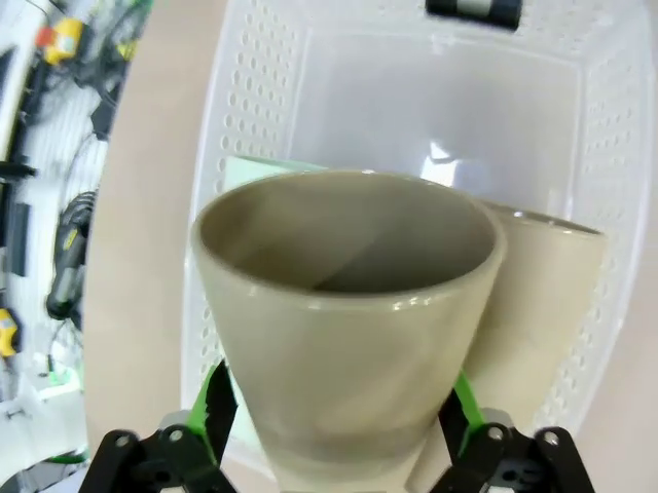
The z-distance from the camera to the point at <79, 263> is 47.1 centimetres.
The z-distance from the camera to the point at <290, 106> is 24.4 centimetres.
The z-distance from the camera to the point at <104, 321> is 31.6 centimetres.
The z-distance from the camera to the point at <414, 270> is 12.8 centimetres.
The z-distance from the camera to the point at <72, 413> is 48.9 centimetres.
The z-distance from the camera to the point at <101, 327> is 31.8 centimetres.
